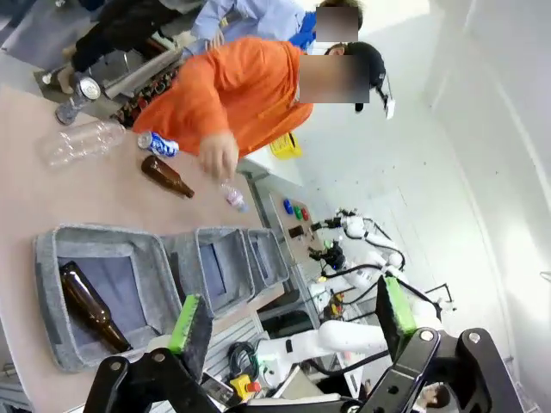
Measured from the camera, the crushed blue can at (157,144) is 2.7 ft away.
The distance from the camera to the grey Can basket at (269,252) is 4.3 ft.
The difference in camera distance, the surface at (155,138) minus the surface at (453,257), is -8.5 ft.
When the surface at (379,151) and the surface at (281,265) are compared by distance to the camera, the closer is the surface at (281,265).
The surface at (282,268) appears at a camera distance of 4.3 ft.
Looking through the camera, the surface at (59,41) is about 5.2 ft away.
